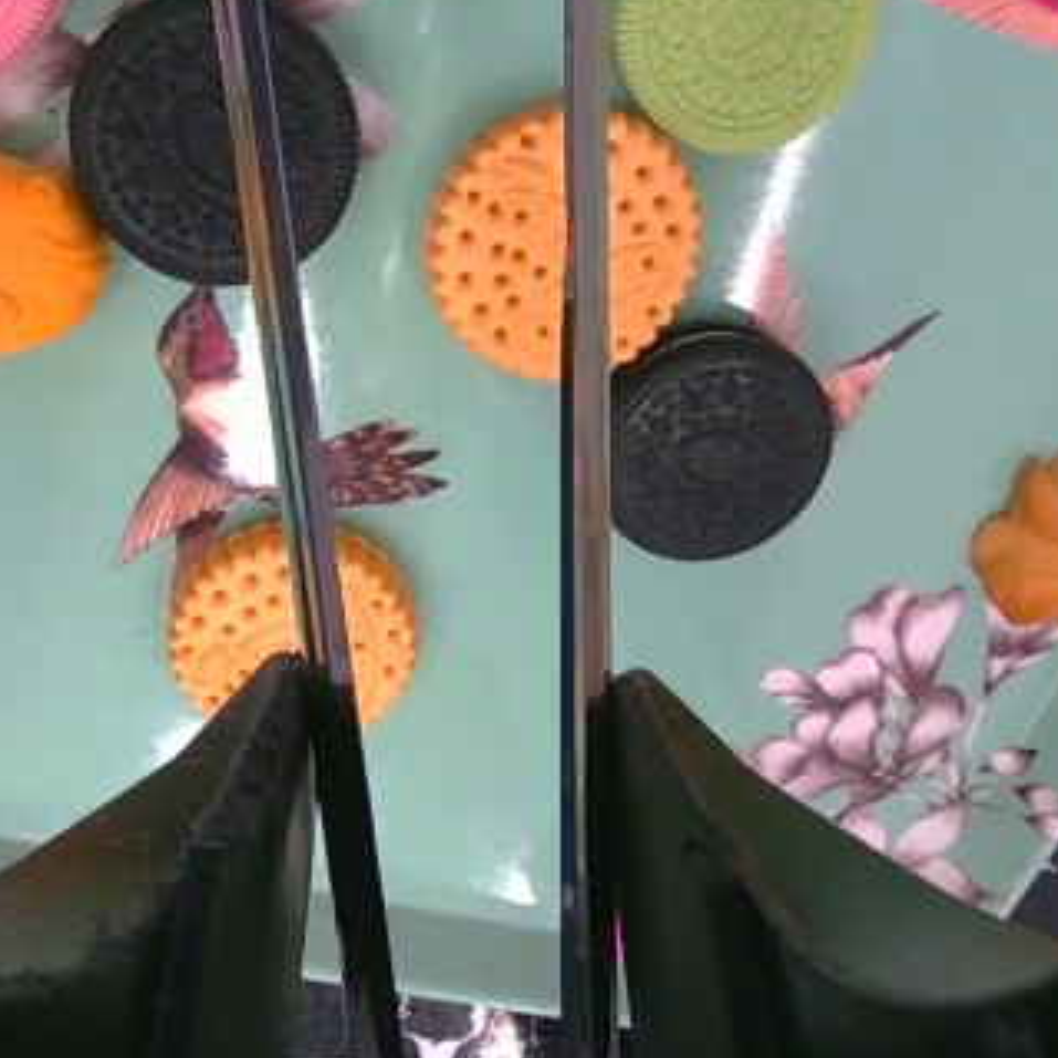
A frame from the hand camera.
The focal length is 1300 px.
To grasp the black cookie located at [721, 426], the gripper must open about 4 cm.
